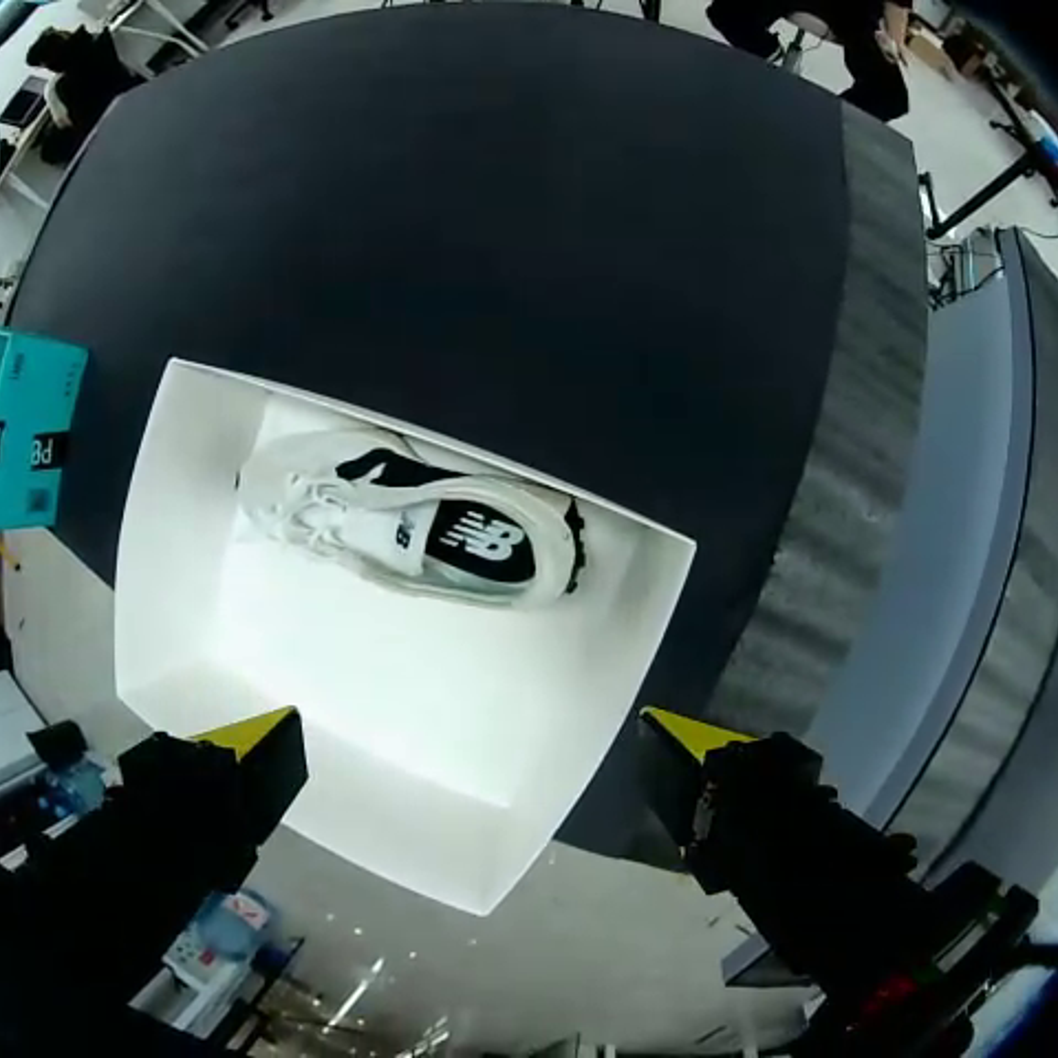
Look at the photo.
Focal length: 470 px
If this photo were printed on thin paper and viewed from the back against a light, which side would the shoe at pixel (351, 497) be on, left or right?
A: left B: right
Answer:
B: right
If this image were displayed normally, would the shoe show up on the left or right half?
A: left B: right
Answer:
A: left
